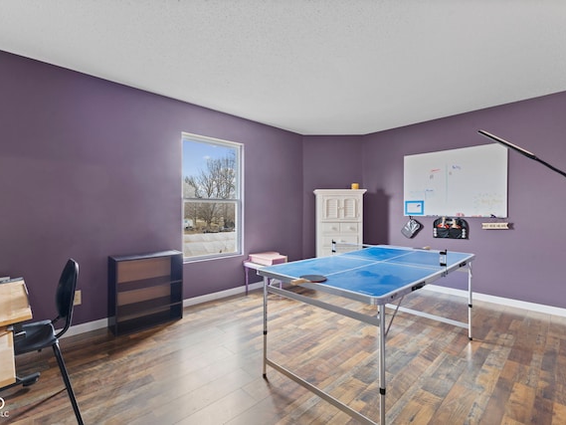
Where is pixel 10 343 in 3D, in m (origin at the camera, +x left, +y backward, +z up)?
(1.22, -1.30, -0.59)

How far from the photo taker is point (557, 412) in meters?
1.80

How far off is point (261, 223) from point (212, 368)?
2.55 meters

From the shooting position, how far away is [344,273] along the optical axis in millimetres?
2127

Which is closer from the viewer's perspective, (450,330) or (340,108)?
(450,330)

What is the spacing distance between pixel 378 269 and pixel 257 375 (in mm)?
1230

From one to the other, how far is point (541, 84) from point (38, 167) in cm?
518

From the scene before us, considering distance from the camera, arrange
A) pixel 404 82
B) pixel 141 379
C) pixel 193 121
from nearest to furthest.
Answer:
1. pixel 141 379
2. pixel 404 82
3. pixel 193 121

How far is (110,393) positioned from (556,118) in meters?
5.17

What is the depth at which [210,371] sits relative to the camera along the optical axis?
2.24 meters

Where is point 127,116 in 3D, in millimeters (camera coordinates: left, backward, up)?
(1718, -3208, 1057)

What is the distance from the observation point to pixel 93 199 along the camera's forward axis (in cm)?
296

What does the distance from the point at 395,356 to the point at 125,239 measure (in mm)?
2926

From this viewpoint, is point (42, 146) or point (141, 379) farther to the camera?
point (42, 146)

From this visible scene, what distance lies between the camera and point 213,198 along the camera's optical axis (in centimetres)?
407

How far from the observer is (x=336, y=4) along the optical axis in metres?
1.93

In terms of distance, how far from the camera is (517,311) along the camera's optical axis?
11.7 feet

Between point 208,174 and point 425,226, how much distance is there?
3374 mm

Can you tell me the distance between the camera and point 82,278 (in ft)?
9.52

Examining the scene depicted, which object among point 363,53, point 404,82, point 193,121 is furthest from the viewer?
point 193,121

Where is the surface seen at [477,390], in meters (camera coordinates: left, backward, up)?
(-1.34, -2.01, -1.23)

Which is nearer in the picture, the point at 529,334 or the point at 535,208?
the point at 529,334

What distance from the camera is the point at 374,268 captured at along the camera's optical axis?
2.29 m
